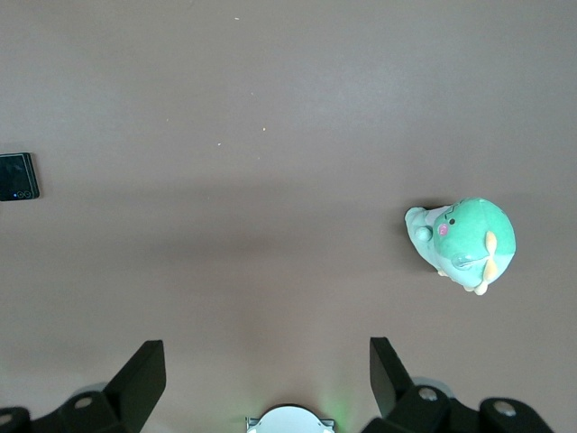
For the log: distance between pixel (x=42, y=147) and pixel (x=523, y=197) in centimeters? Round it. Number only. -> 86
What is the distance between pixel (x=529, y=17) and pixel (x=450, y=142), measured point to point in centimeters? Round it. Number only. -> 22
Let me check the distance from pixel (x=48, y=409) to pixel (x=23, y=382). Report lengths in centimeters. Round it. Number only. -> 8
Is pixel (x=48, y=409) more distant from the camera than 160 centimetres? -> no
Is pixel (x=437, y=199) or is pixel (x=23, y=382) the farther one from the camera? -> pixel (x=23, y=382)
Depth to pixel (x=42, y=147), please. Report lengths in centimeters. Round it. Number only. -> 62
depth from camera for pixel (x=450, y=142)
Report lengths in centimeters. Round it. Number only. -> 59
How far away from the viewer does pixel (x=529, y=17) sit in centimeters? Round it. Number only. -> 54
